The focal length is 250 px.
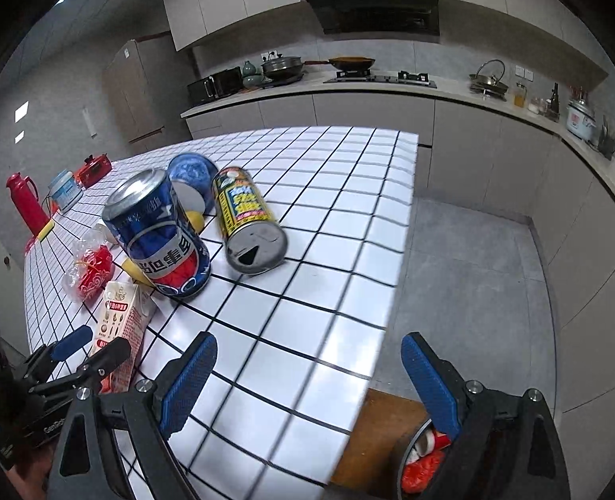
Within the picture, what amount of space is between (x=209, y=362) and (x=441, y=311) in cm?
118.1

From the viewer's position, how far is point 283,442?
0.114 m

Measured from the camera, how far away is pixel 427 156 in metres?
1.372

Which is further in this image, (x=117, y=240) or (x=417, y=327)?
(x=417, y=327)

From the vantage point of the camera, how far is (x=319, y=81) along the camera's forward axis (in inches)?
56.65

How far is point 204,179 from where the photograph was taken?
26.6 centimetres

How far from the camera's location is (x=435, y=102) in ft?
3.569

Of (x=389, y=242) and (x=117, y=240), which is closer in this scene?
(x=117, y=240)

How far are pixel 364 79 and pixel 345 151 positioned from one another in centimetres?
136.5

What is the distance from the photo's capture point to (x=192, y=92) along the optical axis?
5.744ft

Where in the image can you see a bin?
[423,461]

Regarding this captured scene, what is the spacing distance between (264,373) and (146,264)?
12.2 centimetres

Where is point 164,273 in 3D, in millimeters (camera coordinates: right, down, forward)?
(-115, 17, 172)

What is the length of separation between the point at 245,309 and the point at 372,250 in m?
0.120

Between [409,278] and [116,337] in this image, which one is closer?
[116,337]

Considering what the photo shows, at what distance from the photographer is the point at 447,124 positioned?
1.146 m

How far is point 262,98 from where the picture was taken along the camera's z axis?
1.531 meters

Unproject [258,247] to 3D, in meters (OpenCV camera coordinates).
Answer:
(-0.040, -0.003, 0.195)
